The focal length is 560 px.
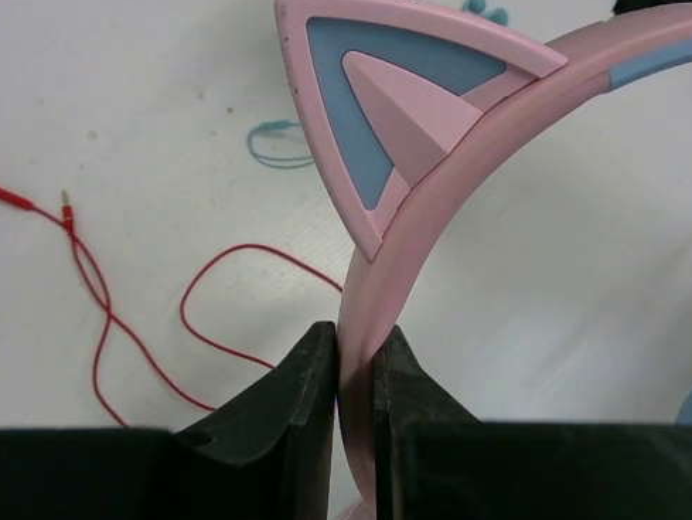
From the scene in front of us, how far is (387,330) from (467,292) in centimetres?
37.0

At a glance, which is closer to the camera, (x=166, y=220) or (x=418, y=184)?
(x=418, y=184)

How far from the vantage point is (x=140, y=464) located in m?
0.036

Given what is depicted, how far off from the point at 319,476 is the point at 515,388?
408 mm

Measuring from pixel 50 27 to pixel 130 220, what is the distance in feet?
0.545

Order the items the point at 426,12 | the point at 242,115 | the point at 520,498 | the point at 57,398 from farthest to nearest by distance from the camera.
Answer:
1. the point at 242,115
2. the point at 57,398
3. the point at 426,12
4. the point at 520,498

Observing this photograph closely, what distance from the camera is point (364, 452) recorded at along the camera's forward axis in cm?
12.6

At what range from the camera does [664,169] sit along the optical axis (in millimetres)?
535

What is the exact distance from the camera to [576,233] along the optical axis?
0.507 metres

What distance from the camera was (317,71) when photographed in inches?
4.15

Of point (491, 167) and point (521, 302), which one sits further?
point (521, 302)

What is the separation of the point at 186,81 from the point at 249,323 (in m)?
0.205

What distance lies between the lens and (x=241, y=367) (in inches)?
17.27

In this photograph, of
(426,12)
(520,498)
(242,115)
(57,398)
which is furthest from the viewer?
(242,115)

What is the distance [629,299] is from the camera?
0.508 metres

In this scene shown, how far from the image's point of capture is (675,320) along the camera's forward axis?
1.685 feet

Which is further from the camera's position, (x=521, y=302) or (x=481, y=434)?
(x=521, y=302)

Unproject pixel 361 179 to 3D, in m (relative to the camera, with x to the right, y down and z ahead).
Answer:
(0.003, -0.016, 0.111)

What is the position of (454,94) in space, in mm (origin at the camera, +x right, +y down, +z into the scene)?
(21, -32, 107)

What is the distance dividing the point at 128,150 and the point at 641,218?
1.537 feet

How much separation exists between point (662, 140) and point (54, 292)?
1.863 ft

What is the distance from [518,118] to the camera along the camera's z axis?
0.340 ft

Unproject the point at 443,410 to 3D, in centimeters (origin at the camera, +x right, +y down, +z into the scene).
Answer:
(1.5, 2.3, 8.5)
